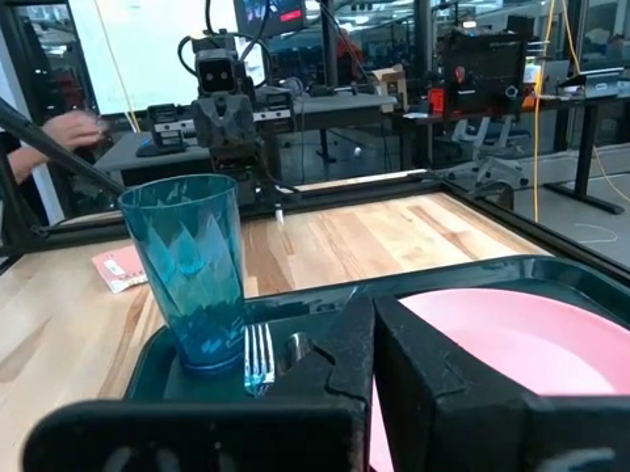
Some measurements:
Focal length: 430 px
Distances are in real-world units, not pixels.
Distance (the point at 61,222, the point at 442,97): 2240 millimeters
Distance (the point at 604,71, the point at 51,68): 4025 millimeters
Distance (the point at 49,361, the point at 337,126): 938 millimeters
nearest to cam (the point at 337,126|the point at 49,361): the point at 49,361
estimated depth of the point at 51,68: 3354 millimeters
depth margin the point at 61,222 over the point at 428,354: 741 millimeters
